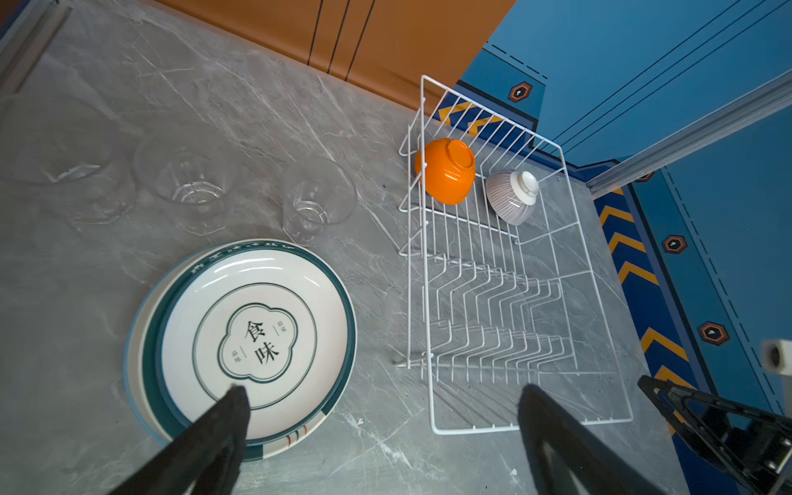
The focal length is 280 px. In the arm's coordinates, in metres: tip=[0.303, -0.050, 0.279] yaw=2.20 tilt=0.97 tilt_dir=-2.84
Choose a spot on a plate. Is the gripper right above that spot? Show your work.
Plate: at (251, 281)
Going straight down, the gripper lands at: (287, 388)
Gap right in the image ≈ -0.052 m
Gap up in the image ≈ 0.101 m
Image right, in the arm's axes = (cos(yaw), sin(yaw)) = (cos(2.20), sin(2.20)) = (-0.589, 0.808)
Image up, in the arm's axes = (-sin(yaw), cos(yaw)) = (-0.808, -0.589)
Move = gap right * image right + gap up * image up = -0.052 * (-0.589, 0.808) + 0.101 * (-0.808, -0.589) = (-0.051, -0.102) m
Goal = tip + move = (0.303, -0.050) + (-0.051, -0.102) = (0.252, -0.152) m
Distance to move = sqrt((-0.051)^2 + (-0.102)^2) = 0.114 m
Lined up (within 0.02 m)? 0.114 >= 0.02, so no
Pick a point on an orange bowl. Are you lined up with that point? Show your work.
Orange bowl: at (449, 179)
Going straight down, the gripper lands at: (287, 388)
Gap right in the image ≈ 0.211 m
Gap up in the image ≈ 0.285 m
Image right, in the arm's axes = (cos(yaw), sin(yaw)) = (cos(2.20), sin(2.20)) = (-0.589, 0.808)
Image up, in the arm's axes = (-sin(yaw), cos(yaw)) = (-0.808, -0.589)
Move = gap right * image right + gap up * image up = 0.211 * (-0.589, 0.808) + 0.285 * (-0.808, -0.589) = (-0.355, 0.003) m
Goal = tip + move = (0.303, -0.050) + (-0.355, 0.003) = (-0.052, -0.047) m
Distance to move = sqrt((-0.355)^2 + 0.003^2) = 0.355 m
Lined up (within 0.02 m)? 0.355 >= 0.02, so no
